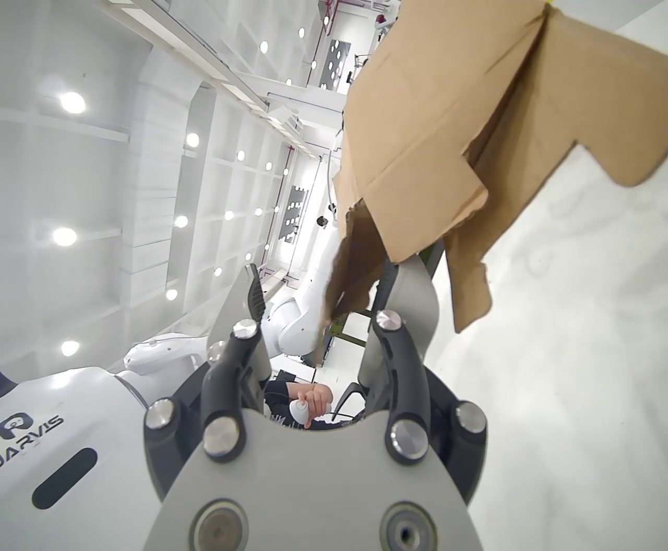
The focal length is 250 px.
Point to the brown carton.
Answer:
[433,120]

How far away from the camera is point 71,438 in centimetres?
24.6

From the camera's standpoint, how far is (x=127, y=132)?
352.4cm

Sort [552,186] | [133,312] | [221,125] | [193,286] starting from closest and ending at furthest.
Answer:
1. [552,186]
2. [133,312]
3. [221,125]
4. [193,286]

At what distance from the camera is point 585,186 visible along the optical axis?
24.6 centimetres

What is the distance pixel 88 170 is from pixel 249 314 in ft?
15.21

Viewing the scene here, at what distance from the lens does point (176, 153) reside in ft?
13.38

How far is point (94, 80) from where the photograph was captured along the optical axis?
9.907ft

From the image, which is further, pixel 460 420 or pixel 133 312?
pixel 133 312

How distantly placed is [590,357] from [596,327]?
2.6cm

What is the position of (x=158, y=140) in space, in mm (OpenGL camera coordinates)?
(-2630, 1912, -3740)

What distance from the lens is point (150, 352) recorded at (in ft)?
1.47

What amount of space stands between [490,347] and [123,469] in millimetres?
485

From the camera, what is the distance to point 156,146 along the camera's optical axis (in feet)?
12.30

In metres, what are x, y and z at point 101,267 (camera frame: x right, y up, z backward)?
(-3.356, -0.063, -3.540)

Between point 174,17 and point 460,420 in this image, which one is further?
point 174,17

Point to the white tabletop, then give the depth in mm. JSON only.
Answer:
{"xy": [574, 376], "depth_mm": 205}

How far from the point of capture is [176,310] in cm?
490.7

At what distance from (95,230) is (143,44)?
286.1cm
